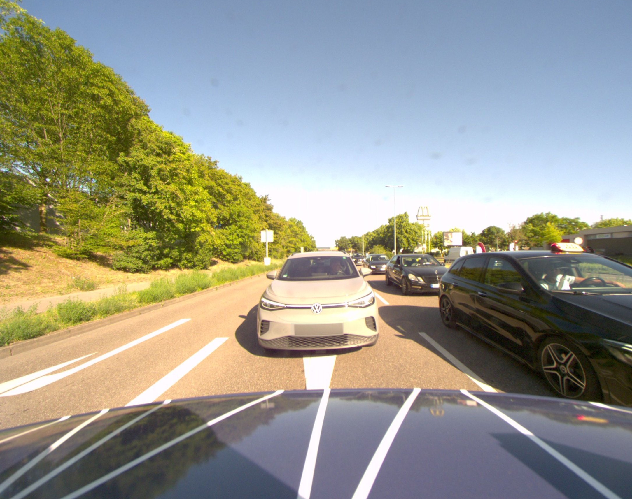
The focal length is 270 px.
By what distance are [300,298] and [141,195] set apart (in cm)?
1455

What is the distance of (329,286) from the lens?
4.59 meters

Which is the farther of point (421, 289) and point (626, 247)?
point (626, 247)

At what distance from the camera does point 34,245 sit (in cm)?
1368

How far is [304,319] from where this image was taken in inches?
140

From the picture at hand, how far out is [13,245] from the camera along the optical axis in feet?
41.4

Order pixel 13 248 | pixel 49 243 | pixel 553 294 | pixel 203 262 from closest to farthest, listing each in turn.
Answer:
pixel 553 294 < pixel 13 248 < pixel 49 243 < pixel 203 262

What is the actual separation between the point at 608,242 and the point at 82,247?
2370 inches

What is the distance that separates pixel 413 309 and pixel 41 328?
27.8ft

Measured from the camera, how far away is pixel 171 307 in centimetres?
931

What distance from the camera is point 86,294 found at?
35.5ft

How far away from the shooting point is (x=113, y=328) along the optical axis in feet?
22.5

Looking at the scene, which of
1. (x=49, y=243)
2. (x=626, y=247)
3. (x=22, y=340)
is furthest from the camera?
(x=626, y=247)

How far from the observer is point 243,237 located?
30.8 metres

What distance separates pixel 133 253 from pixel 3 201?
507 cm

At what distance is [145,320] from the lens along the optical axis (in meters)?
7.73

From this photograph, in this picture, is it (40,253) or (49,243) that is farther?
(49,243)

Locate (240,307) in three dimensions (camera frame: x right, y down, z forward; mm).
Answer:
(-2495, 1949, 8950)

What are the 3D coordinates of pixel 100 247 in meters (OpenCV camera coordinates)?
(-10.95, -0.07, 14.05)

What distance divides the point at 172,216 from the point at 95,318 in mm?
12255

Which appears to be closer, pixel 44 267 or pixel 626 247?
pixel 44 267

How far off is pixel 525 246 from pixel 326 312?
76804mm

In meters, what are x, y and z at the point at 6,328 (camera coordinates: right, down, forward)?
(-6.69, 1.71, 6.03)
